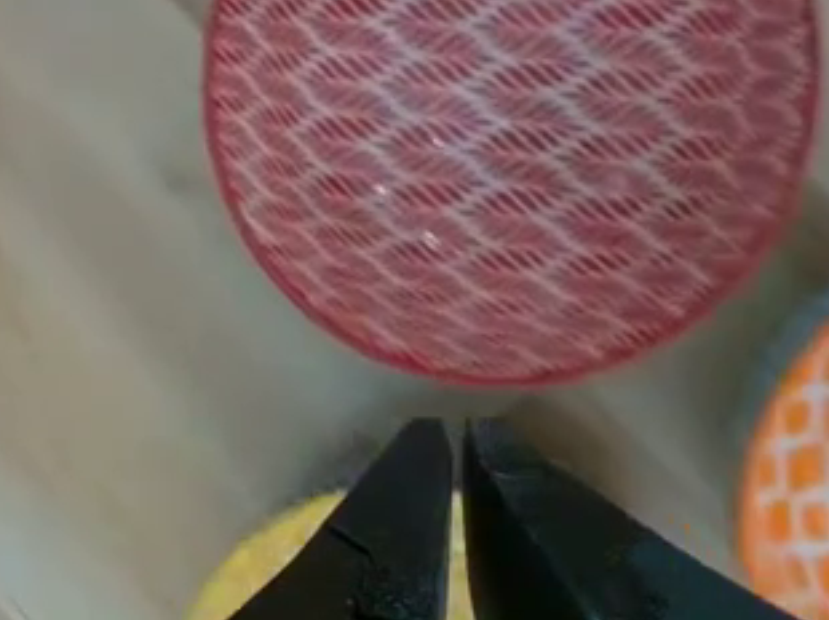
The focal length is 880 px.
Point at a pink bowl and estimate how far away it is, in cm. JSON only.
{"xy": [512, 108], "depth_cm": 17.4}
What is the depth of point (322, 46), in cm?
17.7
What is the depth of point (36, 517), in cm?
27.4
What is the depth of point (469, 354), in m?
0.18
